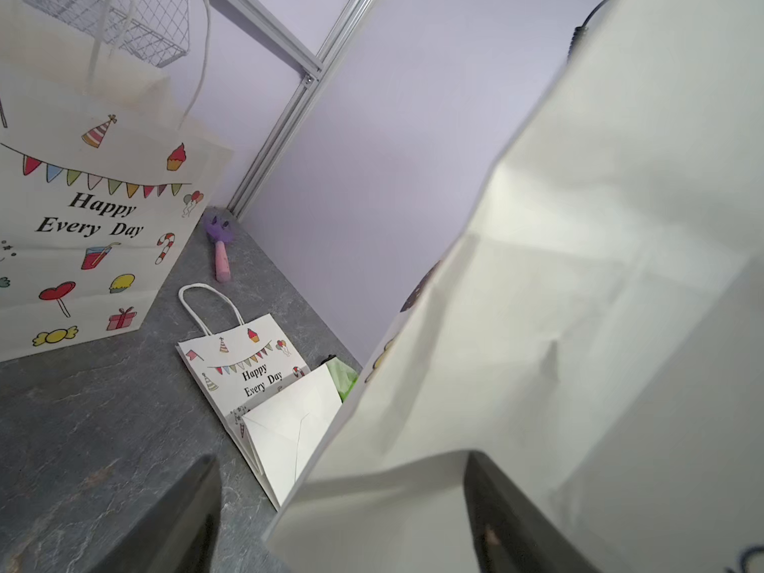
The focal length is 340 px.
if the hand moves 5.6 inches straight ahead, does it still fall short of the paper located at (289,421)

yes

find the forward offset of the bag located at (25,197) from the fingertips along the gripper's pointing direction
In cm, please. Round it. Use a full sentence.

Depth-wise, along the approach, the bag located at (25,197) lies in front of the fingers by 18 centimeters.

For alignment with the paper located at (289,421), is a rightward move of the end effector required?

no

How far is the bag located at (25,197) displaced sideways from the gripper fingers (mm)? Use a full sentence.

The TCP must translate sideways to align with the bag located at (25,197), by 228 millimeters to the left.

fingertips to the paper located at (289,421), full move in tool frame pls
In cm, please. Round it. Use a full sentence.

The fingertips will meet the paper located at (289,421) after a gripper-frame move of 7 centimeters to the left, 30 centimeters down and 28 centimeters forward.

